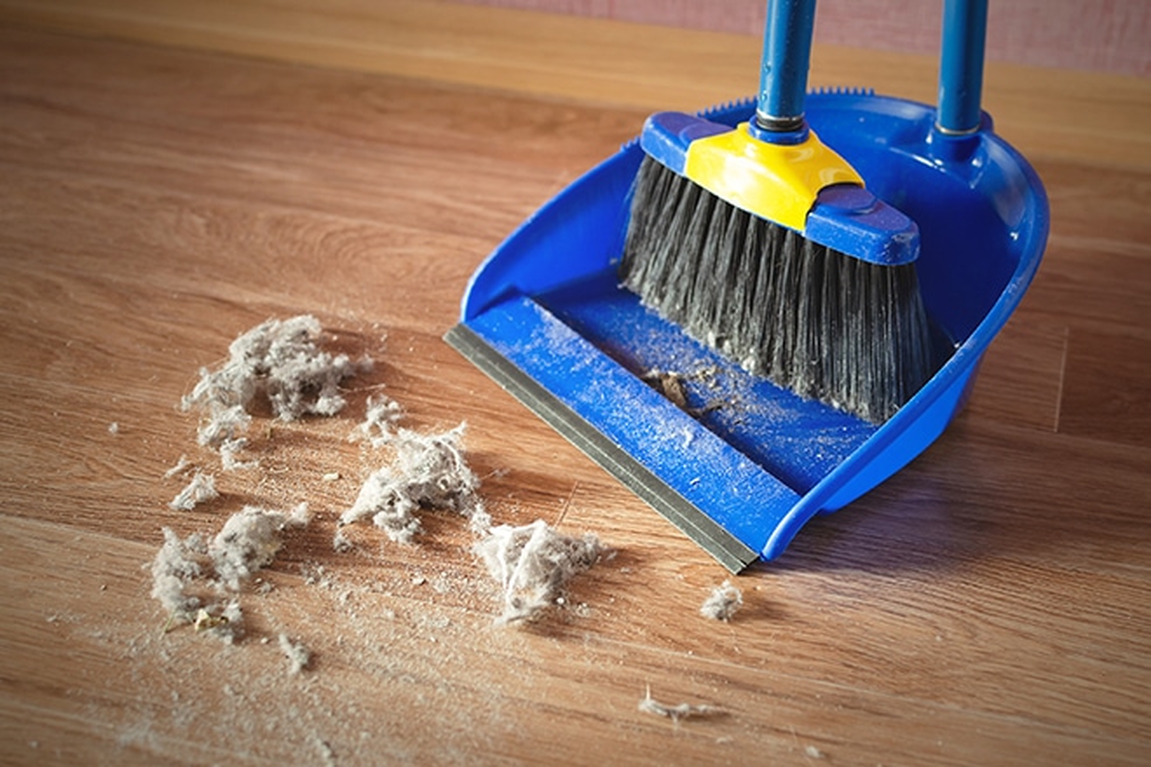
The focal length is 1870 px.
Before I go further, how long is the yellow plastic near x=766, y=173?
About 10.3 cm, I think.
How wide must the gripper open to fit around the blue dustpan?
25.8 cm
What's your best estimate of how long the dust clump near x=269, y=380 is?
11.9 cm or so.
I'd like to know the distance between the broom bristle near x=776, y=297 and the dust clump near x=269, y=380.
Straight line: 32.1 cm.
